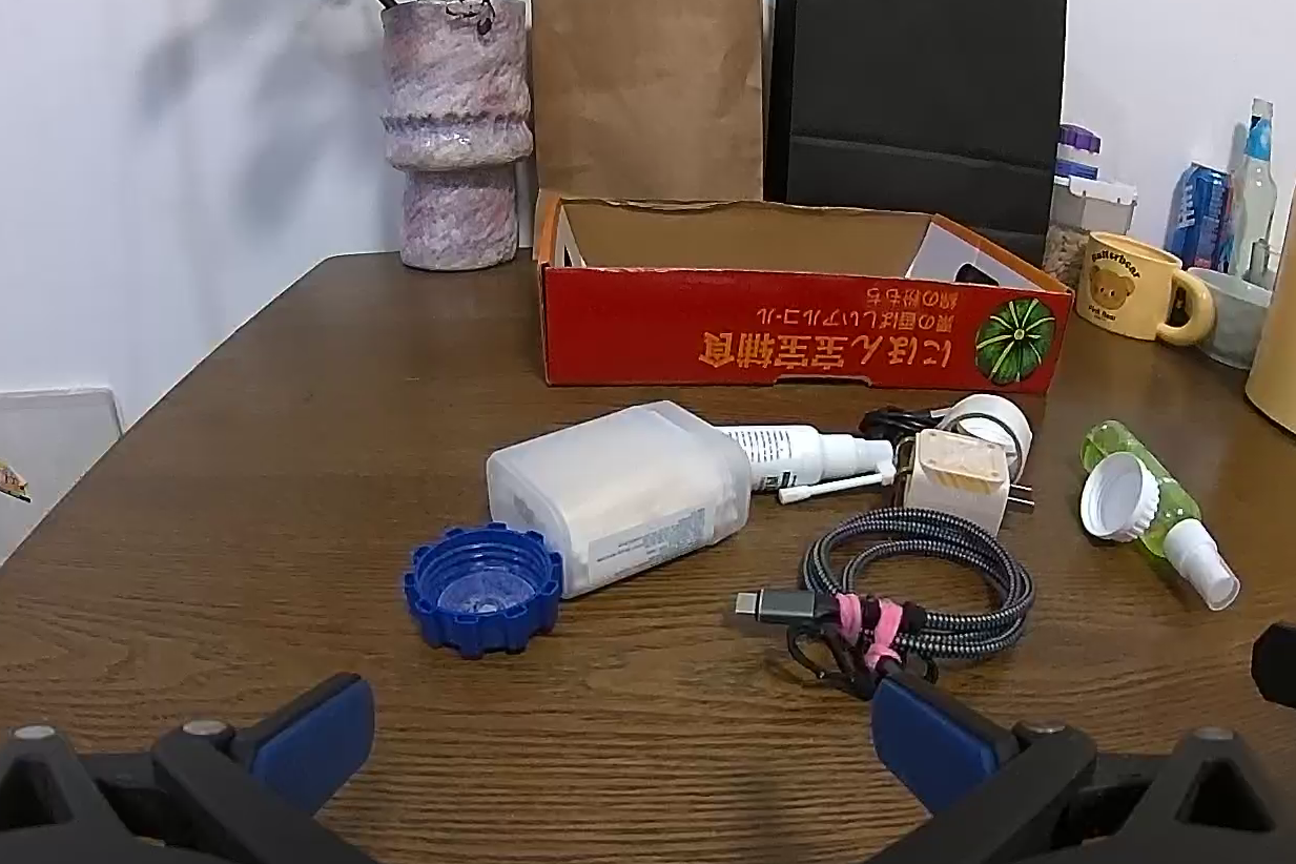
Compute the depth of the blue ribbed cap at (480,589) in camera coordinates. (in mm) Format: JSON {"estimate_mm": 264}
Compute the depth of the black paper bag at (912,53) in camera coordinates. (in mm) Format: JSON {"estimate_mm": 558}
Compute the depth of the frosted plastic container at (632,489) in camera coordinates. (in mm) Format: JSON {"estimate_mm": 282}
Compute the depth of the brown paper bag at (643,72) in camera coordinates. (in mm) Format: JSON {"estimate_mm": 618}
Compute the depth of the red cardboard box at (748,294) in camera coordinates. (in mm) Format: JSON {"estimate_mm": 417}
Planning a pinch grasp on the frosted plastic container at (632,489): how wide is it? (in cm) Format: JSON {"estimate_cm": 8.8}
